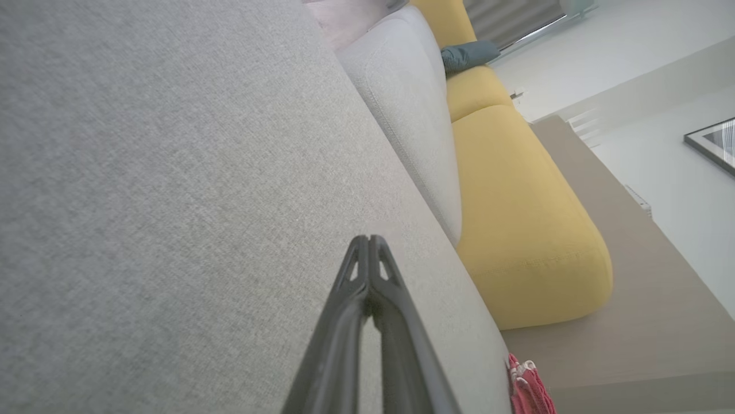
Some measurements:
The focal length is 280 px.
<question>Would you say the spot at (211,170) sits under 300mm away from the camera? True or false?</question>
<answer>True</answer>
<question>How far back is the spot at (544,334) relative to the spot at (258,113), as seen by the camera? No need to be exact.</question>
<answer>Approx. 647mm</answer>
<question>From where the camera is, is the spot at (478,117) the more distant one compared to the spot at (463,188)? True or false?</question>
<answer>True</answer>
<question>How far from the camera would you say the spot at (641,269) is? No need to be exact.</question>
<answer>Approx. 816mm</answer>
<question>Camera-to-spot at (510,326) range? No need to be exact.</question>
<answer>Approx. 868mm</answer>
<question>What's the length of the vector from the spot at (258,113) to the spot at (211,170)? No need to be exact.</question>
<answer>Approx. 65mm</answer>
